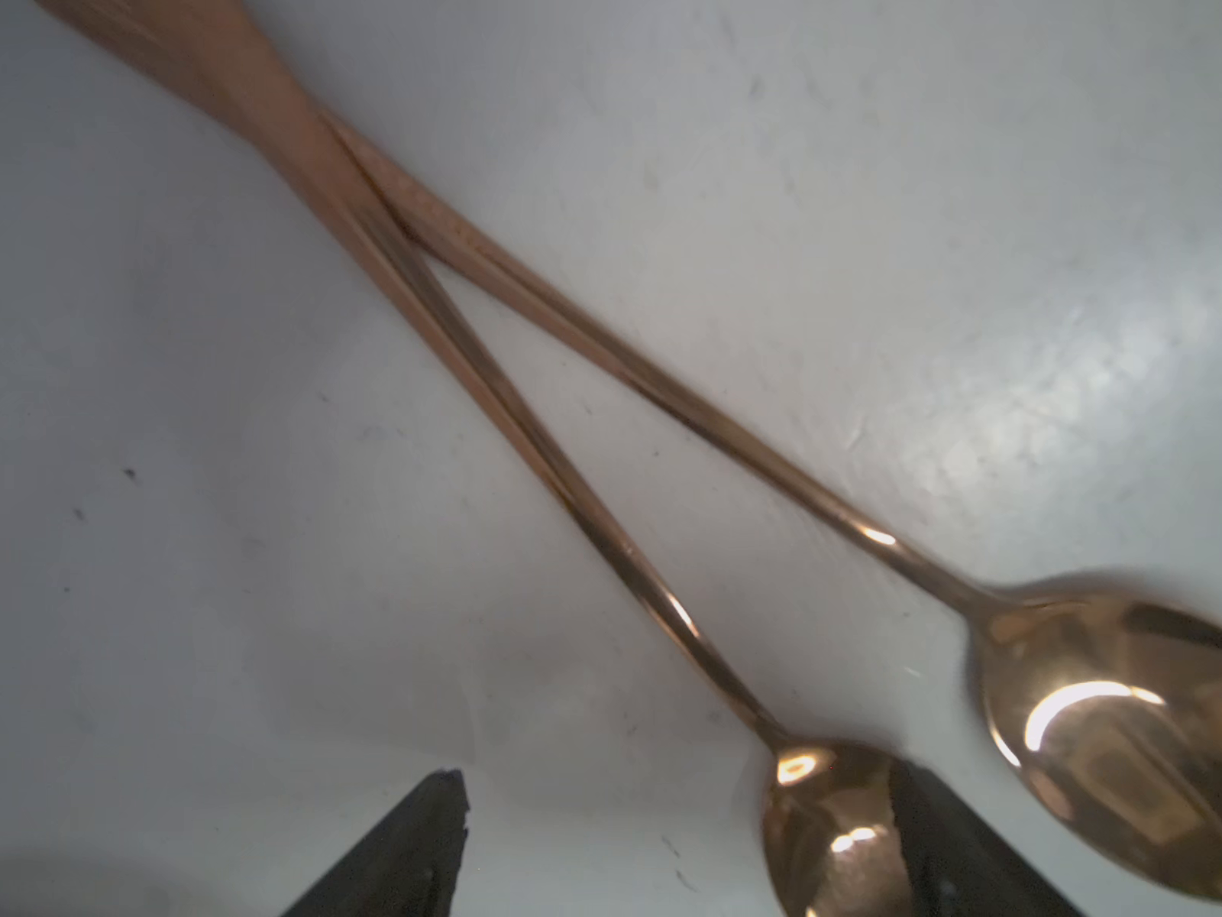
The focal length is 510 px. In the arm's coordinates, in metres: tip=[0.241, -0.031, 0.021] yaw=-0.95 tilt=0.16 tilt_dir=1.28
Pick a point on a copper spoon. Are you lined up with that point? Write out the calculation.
Copper spoon: at (565, 492)
Going straight down, the gripper lands at: (654, 747)
Offset right in the image ~ -0.014 m
Offset up in the image ~ 0.052 m
Image right, in the arm's axes = (cos(yaw), sin(yaw)) = (cos(-0.95), sin(-0.95)) = (0.582, -0.813)
Image up, in the arm's axes = (-sin(yaw), cos(yaw)) = (0.813, 0.582)
Move = offset right * image right + offset up * image up = -0.014 * (0.582, -0.813) + 0.052 * (0.813, 0.582) = (0.034, 0.042) m
Target = tip + move = (0.241, -0.031) + (0.034, 0.042) = (0.275, 0.011) m
Distance to move = sqrt(0.034**2 + 0.042**2) = 0.054 m
Lined up (within 0.02 m)? 0.054 >= 0.02, so no
